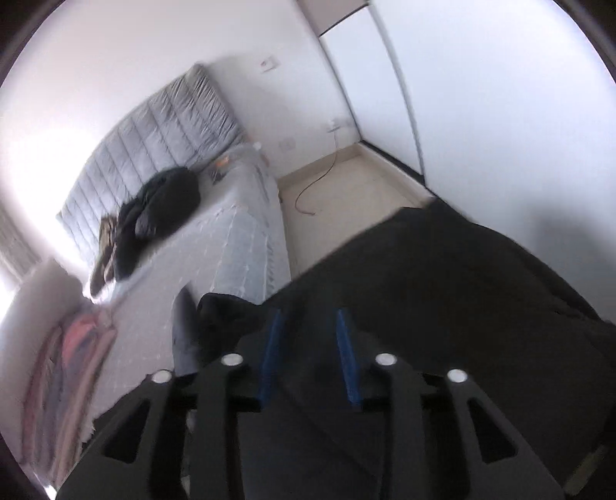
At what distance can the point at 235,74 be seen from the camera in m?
0.908

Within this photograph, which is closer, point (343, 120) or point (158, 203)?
point (158, 203)

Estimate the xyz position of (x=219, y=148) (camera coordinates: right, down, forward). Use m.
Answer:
(-0.441, -0.548, 1.032)

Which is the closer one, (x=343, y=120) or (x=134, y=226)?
(x=134, y=226)

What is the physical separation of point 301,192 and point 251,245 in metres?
0.817

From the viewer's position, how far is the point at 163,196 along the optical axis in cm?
72.7

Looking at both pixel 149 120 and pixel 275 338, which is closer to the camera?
pixel 275 338

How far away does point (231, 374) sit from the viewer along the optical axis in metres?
0.062

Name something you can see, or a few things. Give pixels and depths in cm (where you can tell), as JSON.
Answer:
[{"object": "cable", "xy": [313, 183]}, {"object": "grey headboard", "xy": [162, 127], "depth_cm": 91.6}]

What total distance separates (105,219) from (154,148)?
1.941ft

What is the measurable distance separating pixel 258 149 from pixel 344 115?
1.718 feet

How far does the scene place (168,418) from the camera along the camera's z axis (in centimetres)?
4.4

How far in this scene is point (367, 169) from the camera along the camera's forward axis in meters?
1.227

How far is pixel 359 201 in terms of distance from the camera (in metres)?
1.071

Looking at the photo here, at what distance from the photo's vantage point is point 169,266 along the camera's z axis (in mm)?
584

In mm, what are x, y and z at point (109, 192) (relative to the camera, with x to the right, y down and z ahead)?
(-1216, -408, 1037)

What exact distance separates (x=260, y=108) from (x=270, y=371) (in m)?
1.322

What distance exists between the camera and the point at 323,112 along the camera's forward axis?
1.137 meters
